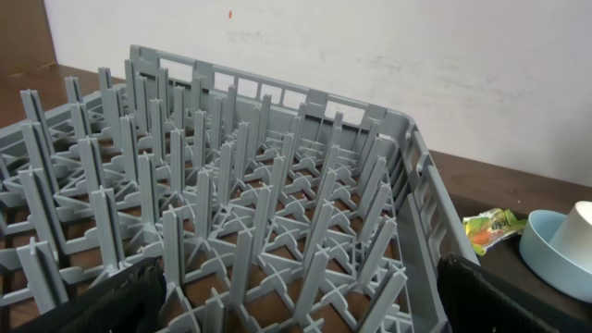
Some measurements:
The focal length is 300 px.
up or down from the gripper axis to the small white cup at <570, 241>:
down
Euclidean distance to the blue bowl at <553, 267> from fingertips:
40.0 cm
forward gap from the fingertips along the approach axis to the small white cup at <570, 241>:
20.6 cm
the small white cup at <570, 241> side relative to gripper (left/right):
right
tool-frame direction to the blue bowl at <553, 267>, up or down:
down
